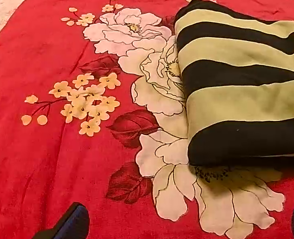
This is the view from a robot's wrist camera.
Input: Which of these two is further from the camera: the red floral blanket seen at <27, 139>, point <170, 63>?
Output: point <170, 63>
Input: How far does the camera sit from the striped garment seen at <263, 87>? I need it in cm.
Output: ~23.6 cm
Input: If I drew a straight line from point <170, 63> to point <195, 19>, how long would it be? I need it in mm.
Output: ~73 mm
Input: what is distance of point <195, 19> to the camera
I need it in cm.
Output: ~31.6 cm
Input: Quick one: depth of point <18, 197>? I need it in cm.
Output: ~20.8 cm
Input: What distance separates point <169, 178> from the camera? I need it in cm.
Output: ~23.4 cm
